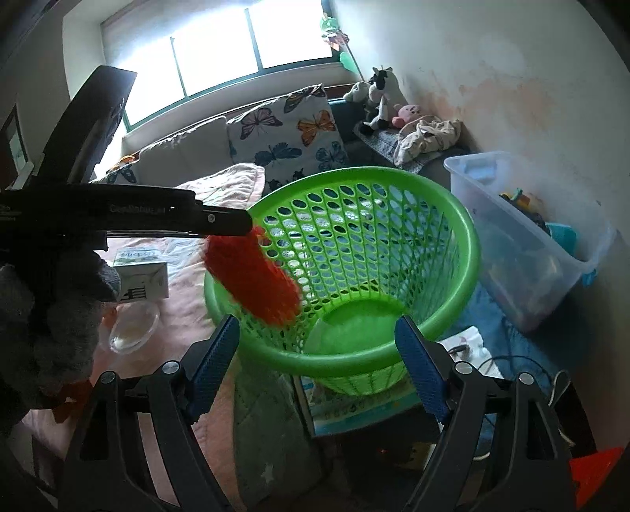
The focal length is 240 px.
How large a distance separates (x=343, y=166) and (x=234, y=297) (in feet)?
3.817

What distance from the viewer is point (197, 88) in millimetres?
1545

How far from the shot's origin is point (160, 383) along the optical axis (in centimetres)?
6.1

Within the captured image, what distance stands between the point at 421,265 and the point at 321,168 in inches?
39.14

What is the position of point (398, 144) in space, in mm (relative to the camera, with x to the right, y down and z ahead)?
(327, -439, 867)

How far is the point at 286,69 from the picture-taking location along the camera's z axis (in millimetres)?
1586

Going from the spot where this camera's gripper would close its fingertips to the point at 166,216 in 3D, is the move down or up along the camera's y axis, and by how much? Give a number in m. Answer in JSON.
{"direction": "up", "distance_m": 0.054}

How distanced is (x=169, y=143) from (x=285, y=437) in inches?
54.20

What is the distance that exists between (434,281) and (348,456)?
319 mm

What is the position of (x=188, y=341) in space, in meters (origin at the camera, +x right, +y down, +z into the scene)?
(-0.122, 0.083, 0.197)

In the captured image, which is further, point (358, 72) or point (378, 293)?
point (358, 72)

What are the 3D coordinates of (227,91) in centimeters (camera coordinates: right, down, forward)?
(-70.7, -128.9, 151.9)

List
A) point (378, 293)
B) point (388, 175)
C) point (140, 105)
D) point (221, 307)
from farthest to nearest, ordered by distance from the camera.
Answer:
point (140, 105), point (378, 293), point (388, 175), point (221, 307)

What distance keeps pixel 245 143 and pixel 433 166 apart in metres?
0.871

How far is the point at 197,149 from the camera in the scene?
1057 mm

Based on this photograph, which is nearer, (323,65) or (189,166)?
(189,166)

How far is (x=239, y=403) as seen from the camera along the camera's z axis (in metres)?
0.158

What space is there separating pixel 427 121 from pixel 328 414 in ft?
3.428

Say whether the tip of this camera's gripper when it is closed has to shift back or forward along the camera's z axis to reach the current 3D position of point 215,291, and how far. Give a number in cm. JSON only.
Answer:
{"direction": "forward", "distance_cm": 7.6}

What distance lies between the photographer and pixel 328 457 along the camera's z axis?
30.7 cm

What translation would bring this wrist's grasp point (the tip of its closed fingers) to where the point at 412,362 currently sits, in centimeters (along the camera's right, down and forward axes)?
(4.0, 1.0, -3.8)

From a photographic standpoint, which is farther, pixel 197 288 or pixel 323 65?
pixel 323 65

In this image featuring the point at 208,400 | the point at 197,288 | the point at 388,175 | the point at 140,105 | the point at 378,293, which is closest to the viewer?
the point at 208,400

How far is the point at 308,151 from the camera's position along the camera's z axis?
1.134 m

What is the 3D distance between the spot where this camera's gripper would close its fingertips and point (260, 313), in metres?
0.074

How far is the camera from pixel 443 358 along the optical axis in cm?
7.7

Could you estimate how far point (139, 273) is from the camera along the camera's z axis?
200 mm
